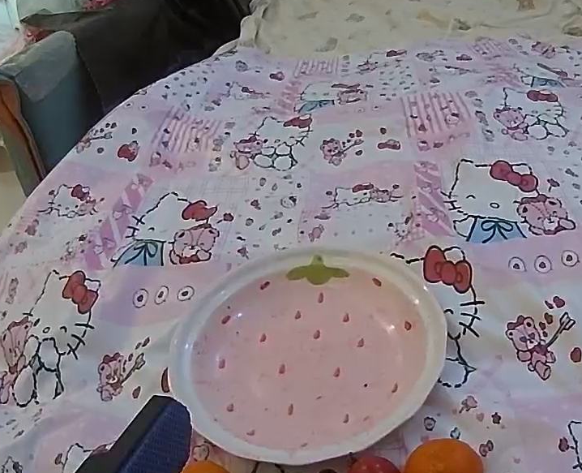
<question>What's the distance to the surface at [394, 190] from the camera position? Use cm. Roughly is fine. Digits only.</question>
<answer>50</answer>
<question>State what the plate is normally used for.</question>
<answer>It is normally used for holding or serving food.</answer>
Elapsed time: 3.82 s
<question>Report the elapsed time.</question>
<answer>3.82 s</answer>
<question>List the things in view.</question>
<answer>Pink dish, cartoon-print fabric, round orange and red items, dark blue gripper part, blue-grey furniture</answer>
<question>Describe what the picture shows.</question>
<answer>A pink oval dish with a strawberry design sits on a cartoon-print fabric, with some round orange and red items at the bottom edge.</answer>
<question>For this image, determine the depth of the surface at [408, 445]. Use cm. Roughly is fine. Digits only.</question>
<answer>28</answer>
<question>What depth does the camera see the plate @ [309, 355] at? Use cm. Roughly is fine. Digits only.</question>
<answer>37</answer>
